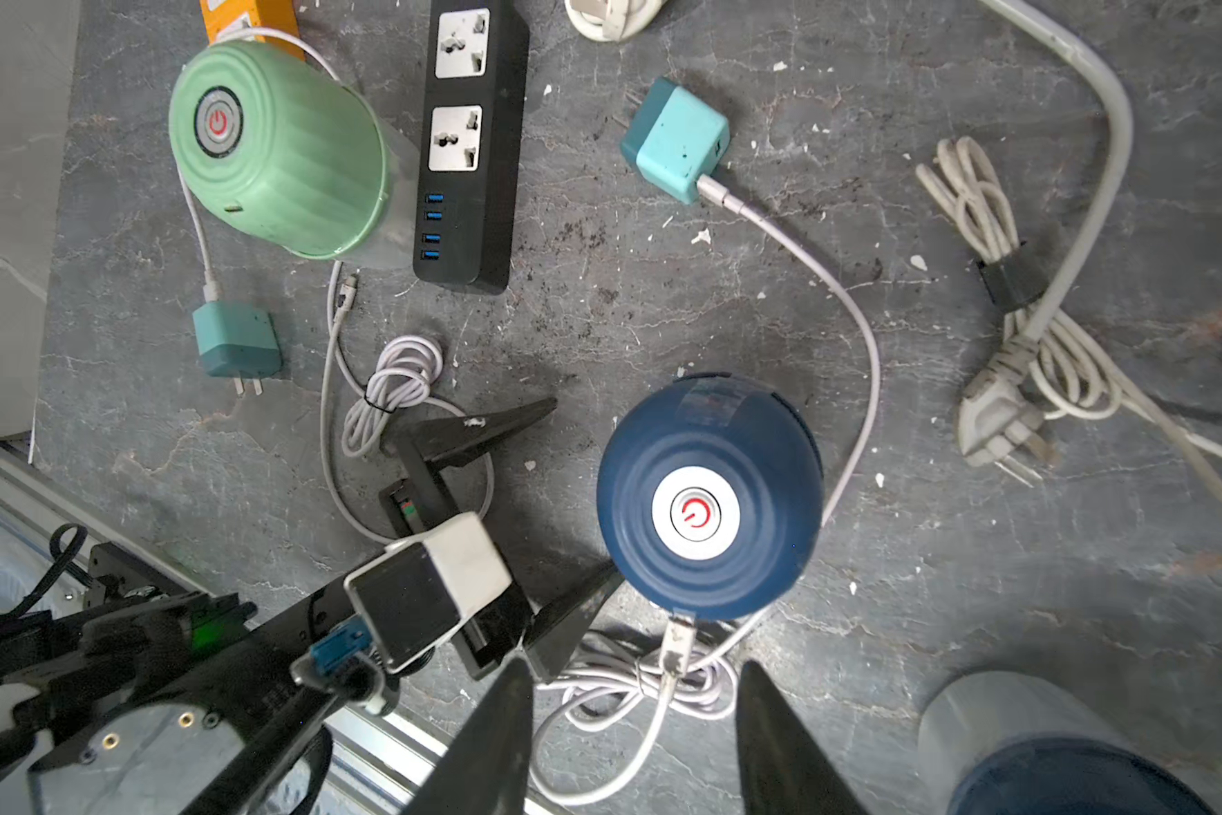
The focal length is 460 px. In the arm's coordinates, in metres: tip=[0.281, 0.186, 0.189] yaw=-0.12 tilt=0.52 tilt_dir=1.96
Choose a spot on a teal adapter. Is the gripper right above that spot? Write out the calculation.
Teal adapter: at (674, 142)
Going straight down, the gripper lands at: (693, 575)
Gap right in the picture: about -0.025 m
Gap up in the picture: about 0.180 m
Picture right, in the arm's axes = (cos(yaw), sin(yaw)) = (cos(-0.12), sin(-0.12)) = (0.993, -0.120)
Picture up, in the arm's axes = (-sin(yaw), cos(yaw)) = (0.120, 0.993)
Move = gap right * picture right + gap up * picture up = -0.025 * (0.993, -0.120) + 0.180 * (0.120, 0.993) = (-0.003, 0.182) m
Goal = tip + move = (0.281, 0.186) + (-0.003, 0.182) = (0.278, 0.368) m
Length of the move = sqrt((-0.003)^2 + 0.182^2) = 0.182 m
Lined up (within 0.02 m)? 0.182 >= 0.02, so no
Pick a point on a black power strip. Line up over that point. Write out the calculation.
Black power strip: at (477, 36)
Going straight down, the gripper lands at: (693, 575)
Gap right in the picture: about -0.140 m
Gap up in the picture: about 0.251 m
Picture right, in the arm's axes = (cos(yaw), sin(yaw)) = (cos(-0.12), sin(-0.12)) = (0.993, -0.120)
Picture up, in the arm's axes = (-sin(yaw), cos(yaw)) = (0.120, 0.993)
Move = gap right * picture right + gap up * picture up = -0.140 * (0.993, -0.120) + 0.251 * (0.120, 0.993) = (-0.109, 0.266) m
Goal = tip + move = (0.281, 0.186) + (-0.109, 0.266) = (0.172, 0.452) m
Length of the move = sqrt((-0.109)^2 + 0.266^2) = 0.287 m
Lined up before moving (within 0.02 m)? 0.287 >= 0.02, so no
